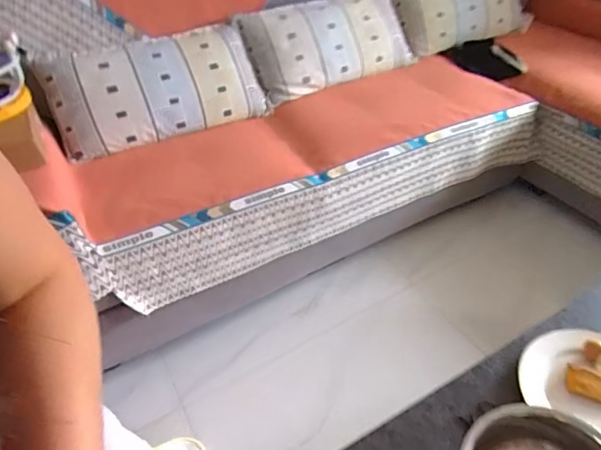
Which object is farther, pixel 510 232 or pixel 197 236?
pixel 510 232

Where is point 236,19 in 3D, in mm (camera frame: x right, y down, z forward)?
(-200, -652, 1520)

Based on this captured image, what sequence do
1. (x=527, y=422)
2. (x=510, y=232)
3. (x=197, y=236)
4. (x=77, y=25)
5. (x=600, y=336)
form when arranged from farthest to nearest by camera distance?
(x=510, y=232), (x=77, y=25), (x=197, y=236), (x=600, y=336), (x=527, y=422)

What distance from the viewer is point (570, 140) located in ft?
5.60

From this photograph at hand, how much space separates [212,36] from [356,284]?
2.957ft

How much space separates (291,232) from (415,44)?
3.641ft

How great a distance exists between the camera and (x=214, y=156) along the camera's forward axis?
4.829 ft

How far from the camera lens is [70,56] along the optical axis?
1399 millimetres

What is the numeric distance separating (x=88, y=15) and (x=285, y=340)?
3.623 ft

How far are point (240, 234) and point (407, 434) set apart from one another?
2.335 feet

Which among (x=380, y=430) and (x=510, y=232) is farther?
(x=510, y=232)

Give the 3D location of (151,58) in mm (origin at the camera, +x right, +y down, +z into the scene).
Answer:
(-432, -485, 1417)

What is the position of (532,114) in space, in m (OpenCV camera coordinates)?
(0.837, -0.398, 1.700)

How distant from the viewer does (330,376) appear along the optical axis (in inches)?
54.52

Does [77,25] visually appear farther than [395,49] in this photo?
No

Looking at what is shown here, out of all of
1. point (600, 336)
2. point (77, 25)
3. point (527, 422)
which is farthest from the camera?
point (77, 25)

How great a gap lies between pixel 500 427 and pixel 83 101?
127.4 cm

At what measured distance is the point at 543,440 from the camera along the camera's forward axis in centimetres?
71.2

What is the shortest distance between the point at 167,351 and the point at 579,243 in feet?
4.68

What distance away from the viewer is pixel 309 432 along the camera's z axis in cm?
126.0

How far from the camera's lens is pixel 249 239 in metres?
1.35

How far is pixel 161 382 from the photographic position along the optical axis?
1.35 meters

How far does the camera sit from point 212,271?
133.7 cm
